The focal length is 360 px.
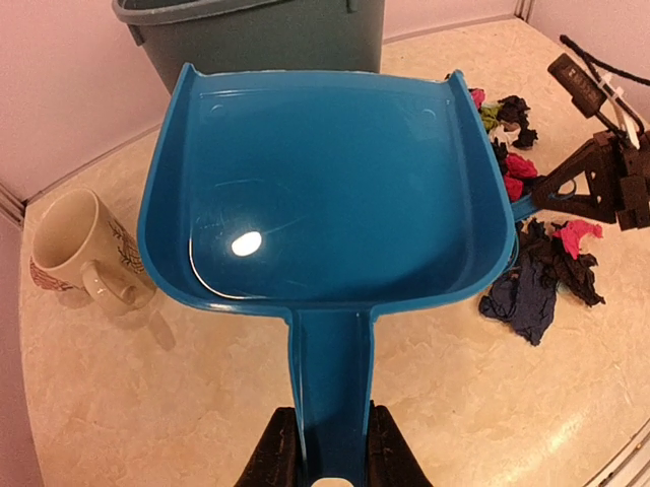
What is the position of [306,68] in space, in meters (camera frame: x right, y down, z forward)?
(-0.014, -0.127, 0.238)

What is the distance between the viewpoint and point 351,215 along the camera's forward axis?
122 millimetres

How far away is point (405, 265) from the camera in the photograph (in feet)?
0.387

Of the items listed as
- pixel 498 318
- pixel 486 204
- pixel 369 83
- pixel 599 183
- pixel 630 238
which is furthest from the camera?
pixel 630 238

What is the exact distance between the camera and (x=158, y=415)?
1.050 ft

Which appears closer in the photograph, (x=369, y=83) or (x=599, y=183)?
(x=369, y=83)

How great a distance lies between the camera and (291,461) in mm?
70

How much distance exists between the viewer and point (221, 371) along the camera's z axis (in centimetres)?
34.0

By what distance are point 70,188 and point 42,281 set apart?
214mm

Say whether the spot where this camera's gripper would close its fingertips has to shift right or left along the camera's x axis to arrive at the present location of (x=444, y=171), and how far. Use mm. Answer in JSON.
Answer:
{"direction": "right", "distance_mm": 43}

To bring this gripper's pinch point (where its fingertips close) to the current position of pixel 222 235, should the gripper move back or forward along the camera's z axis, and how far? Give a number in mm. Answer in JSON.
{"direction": "forward", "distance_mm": 25}

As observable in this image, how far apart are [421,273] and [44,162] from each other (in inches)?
26.38

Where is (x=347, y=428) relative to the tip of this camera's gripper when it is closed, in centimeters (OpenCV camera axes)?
(0.4, -0.5, -1.4)

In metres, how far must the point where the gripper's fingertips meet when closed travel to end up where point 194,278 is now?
0.063

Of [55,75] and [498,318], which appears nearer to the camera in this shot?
[498,318]

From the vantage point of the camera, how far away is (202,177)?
0.124 metres

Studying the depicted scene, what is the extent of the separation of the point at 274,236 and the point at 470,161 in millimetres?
77

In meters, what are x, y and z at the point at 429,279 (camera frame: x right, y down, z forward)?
(0.034, 0.012, 0.116)

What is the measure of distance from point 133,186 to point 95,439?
35.3cm

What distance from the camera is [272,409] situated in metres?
0.318

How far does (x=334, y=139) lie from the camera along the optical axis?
0.423 ft

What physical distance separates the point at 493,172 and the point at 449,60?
21.89 inches

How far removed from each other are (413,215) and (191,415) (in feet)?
1.040

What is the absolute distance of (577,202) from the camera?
0.251 m

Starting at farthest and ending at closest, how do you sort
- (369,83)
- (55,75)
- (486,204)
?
1. (55,75)
2. (369,83)
3. (486,204)

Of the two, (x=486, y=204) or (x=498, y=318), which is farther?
(x=498, y=318)

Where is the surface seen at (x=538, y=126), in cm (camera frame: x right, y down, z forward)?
(32.3, -17.9, 46.0)
